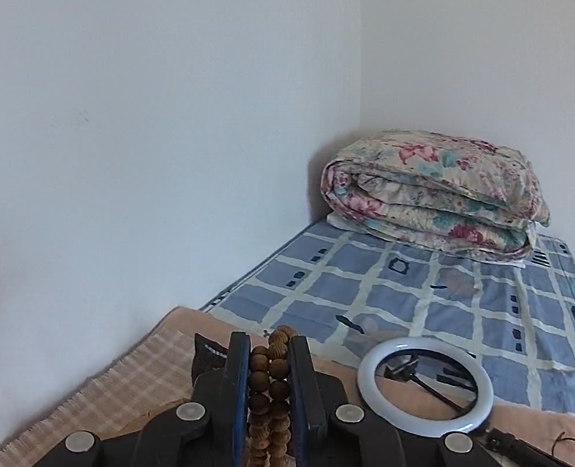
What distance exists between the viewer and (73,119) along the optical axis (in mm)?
428

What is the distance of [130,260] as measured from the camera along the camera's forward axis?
1.941ft

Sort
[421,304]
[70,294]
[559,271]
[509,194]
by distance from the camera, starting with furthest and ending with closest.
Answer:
[559,271] > [509,194] > [421,304] > [70,294]

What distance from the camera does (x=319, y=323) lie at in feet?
2.45

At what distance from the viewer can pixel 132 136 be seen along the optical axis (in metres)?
0.54

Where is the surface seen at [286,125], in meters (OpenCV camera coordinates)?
(0.000, -0.303, 0.977)

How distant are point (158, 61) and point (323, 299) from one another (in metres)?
0.62

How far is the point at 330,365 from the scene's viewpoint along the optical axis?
619mm

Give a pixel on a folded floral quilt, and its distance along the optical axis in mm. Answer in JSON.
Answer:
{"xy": [432, 195], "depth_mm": 1041}

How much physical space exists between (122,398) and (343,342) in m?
0.43

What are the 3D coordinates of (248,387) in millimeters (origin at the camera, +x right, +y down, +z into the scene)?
(-12, 49, 107)

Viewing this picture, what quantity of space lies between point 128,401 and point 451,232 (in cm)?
98.5

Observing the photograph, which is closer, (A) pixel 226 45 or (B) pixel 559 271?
(A) pixel 226 45

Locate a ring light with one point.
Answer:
[426, 387]

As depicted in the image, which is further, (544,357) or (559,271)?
(559,271)

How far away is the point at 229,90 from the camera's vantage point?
726 millimetres

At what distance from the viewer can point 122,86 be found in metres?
0.49

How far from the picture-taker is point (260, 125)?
863mm

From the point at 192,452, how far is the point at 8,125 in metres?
0.47
